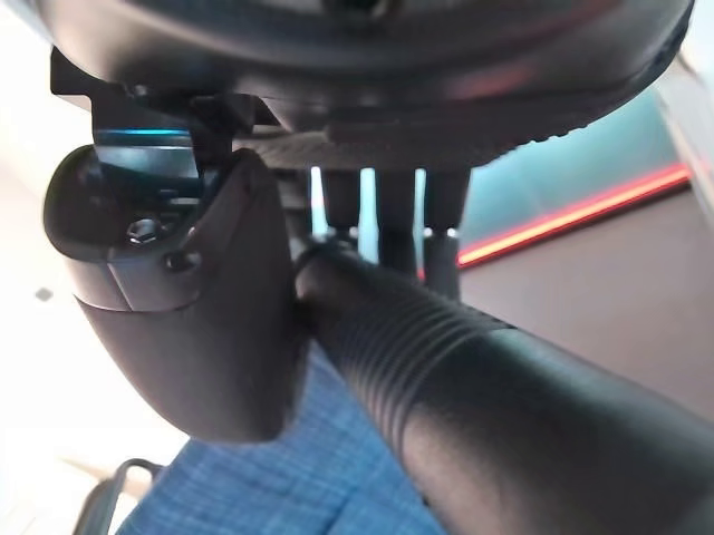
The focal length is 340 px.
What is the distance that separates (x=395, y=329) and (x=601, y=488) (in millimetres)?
41

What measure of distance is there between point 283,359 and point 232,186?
0.139ft

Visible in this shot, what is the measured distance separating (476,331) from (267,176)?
0.053m

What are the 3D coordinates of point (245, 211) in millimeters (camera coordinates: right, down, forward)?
(-21, -13, 65)

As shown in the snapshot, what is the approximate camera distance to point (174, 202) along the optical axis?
0.196 feet

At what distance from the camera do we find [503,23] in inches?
1.71

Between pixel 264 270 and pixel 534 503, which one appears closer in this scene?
pixel 534 503

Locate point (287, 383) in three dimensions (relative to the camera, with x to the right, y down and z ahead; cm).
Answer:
(-1.7, 2.7, 8.5)

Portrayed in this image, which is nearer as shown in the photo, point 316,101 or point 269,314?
point 316,101

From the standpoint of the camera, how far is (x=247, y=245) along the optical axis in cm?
6.6

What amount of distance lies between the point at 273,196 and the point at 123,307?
3.5cm

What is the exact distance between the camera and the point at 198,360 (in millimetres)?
66

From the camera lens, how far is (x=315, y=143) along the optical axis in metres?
0.078

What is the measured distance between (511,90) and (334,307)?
0.058 m

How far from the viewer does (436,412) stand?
5.9 cm

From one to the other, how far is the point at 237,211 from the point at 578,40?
0.058 m

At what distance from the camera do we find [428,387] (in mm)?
62

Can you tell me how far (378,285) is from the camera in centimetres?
8.6

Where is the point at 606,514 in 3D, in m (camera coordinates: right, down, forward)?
(0.031, 0.030, 0.041)

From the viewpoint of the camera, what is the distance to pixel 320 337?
85 millimetres
